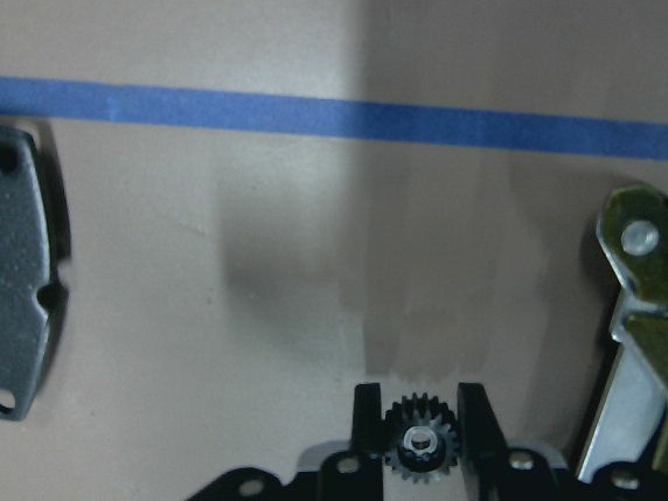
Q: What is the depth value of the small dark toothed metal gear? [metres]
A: Approximately 0.144 meters.
